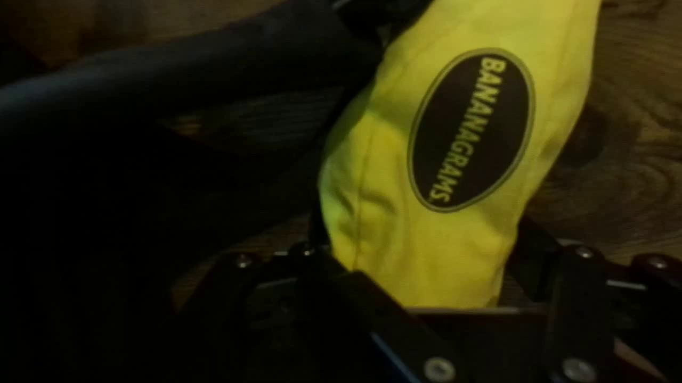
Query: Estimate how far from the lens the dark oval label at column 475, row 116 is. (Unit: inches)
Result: 4.5 inches
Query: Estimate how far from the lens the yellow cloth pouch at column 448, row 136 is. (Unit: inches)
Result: 4.6 inches
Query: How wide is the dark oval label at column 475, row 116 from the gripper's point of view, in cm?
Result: 3.3 centimeters
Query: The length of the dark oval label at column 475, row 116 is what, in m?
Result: 0.050 meters
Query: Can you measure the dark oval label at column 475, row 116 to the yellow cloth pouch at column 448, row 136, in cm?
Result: 0.9 centimeters
